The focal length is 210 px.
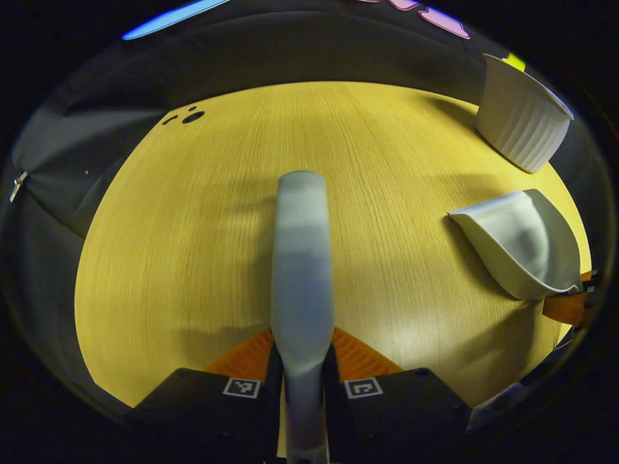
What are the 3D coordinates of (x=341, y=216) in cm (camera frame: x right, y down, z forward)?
(3.0, -1.7, 19.0)

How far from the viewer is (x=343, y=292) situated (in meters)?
0.158

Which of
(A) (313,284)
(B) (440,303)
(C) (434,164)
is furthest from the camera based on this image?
(C) (434,164)

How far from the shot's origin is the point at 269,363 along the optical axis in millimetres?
90

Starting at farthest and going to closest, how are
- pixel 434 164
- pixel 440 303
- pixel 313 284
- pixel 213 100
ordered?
pixel 213 100, pixel 434 164, pixel 440 303, pixel 313 284

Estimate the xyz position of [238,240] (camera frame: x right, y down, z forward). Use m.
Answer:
(-0.065, 0.009, 0.183)

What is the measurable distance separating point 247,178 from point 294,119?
15.0 centimetres

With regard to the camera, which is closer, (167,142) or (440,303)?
(440,303)

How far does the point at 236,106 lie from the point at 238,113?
48mm

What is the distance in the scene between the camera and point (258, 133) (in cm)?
26.5

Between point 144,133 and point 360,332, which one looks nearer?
point 360,332

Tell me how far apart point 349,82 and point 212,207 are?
462 millimetres

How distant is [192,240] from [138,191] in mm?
175

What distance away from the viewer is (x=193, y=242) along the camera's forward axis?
0.186 m

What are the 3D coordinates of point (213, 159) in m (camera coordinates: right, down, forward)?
(-0.130, -0.114, 0.245)

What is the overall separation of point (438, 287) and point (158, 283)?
0.881ft

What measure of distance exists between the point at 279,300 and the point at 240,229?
0.102m

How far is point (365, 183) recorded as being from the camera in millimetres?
206

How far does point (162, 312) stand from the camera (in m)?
0.150

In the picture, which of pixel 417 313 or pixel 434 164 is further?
pixel 434 164

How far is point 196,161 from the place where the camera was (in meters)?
0.248

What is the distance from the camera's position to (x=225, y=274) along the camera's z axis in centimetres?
16.8

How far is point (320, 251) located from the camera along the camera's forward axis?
127 mm
